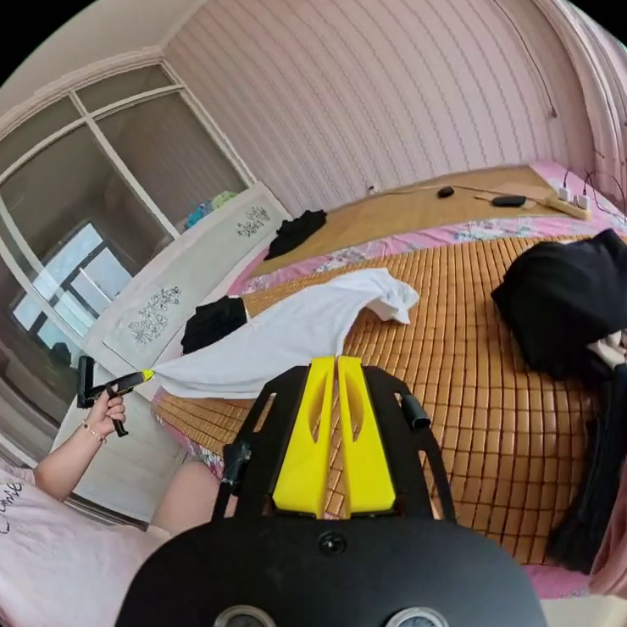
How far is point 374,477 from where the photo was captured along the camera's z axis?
0.180ft

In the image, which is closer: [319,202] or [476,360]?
[476,360]

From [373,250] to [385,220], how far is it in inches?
11.94

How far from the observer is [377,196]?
1.520 meters

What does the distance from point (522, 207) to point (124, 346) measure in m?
1.983

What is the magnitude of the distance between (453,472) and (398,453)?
0.329 meters

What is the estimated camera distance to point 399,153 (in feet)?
4.406

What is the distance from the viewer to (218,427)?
63.1 cm

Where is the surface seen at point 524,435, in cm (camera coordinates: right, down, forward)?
(31.8, 17.0, 23.3)

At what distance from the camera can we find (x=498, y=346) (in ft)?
1.201

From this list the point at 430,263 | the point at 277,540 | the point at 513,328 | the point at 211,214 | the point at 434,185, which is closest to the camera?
the point at 277,540

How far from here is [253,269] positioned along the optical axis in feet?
5.585

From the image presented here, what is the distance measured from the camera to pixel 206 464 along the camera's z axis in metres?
0.566

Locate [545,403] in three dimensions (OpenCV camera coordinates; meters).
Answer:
(0.369, 0.126, 0.242)

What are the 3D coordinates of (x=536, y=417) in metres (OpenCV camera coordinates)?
(0.348, 0.145, 0.239)

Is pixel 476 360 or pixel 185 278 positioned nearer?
pixel 476 360

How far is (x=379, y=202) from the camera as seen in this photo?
142.2 cm

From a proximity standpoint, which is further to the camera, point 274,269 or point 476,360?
point 274,269

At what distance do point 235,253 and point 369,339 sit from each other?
140.6cm

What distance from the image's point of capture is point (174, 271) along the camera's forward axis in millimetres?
1376

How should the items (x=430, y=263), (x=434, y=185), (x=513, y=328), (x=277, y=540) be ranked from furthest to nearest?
(x=434, y=185) > (x=430, y=263) > (x=513, y=328) > (x=277, y=540)

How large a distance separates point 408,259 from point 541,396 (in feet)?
1.919

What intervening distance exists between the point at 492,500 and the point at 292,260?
1.351 meters
